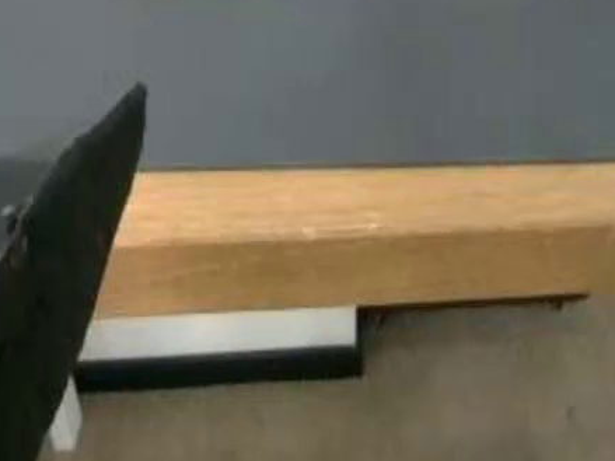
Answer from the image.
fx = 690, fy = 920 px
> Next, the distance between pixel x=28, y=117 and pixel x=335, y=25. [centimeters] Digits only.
12.5
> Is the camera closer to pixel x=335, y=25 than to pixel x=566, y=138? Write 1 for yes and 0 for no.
0
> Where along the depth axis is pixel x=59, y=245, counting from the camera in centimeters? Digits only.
10.3
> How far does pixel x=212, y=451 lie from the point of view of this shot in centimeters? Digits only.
118.5
